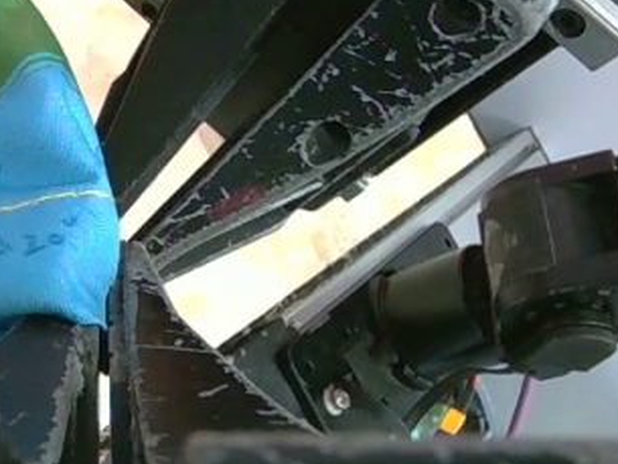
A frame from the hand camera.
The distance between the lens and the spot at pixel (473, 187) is 67.0 centimetres.
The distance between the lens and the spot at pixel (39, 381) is 8.4 centimetres.
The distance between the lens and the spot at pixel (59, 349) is 9.3 centimetres.
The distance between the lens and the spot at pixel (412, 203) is 60.3 centimetres.
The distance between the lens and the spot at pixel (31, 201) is 11.4 centimetres.
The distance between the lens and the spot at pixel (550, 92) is 76.4 centimetres.
